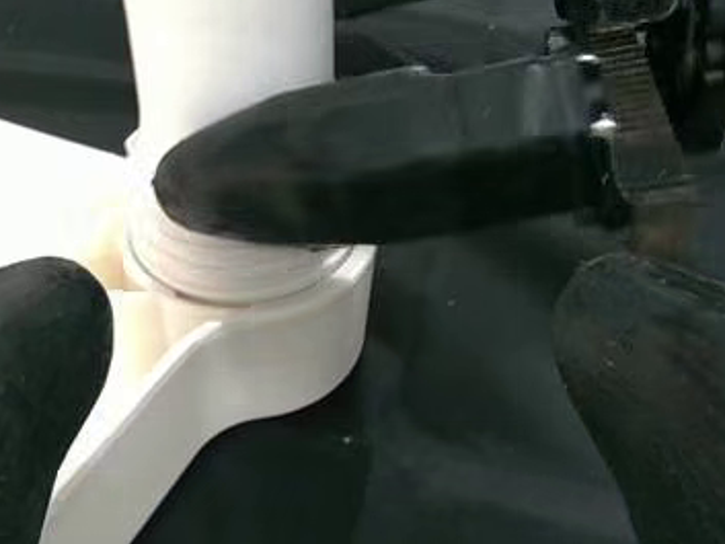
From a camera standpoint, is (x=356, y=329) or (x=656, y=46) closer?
(x=656, y=46)

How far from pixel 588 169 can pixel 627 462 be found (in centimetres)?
4.4

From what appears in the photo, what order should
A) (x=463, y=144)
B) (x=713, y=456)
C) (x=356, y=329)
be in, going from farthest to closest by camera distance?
1. (x=356, y=329)
2. (x=463, y=144)
3. (x=713, y=456)

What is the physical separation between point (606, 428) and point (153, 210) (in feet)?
0.312

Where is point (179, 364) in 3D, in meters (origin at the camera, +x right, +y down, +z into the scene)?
(-0.035, 0.018, 0.157)

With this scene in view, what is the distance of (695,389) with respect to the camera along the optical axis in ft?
0.252

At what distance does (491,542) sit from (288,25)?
11.2cm

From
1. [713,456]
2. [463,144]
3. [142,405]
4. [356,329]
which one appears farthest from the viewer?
[356,329]

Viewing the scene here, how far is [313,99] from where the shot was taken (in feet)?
0.413

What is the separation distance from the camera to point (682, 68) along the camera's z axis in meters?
0.135

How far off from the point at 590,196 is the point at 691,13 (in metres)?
0.036

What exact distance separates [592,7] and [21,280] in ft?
0.305

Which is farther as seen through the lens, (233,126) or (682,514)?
(233,126)

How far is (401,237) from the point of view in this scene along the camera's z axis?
0.421ft

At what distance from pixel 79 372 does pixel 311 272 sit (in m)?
0.082

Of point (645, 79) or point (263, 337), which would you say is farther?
point (263, 337)

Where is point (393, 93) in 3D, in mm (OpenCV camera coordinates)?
(4, -26, 121)

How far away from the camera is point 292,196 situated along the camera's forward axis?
125 millimetres

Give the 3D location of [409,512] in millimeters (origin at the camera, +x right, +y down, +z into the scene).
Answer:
(10, 51, 183)

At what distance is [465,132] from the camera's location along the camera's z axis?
0.117m

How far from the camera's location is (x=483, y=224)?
0.407 ft

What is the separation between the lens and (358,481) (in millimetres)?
189

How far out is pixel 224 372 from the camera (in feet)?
0.570
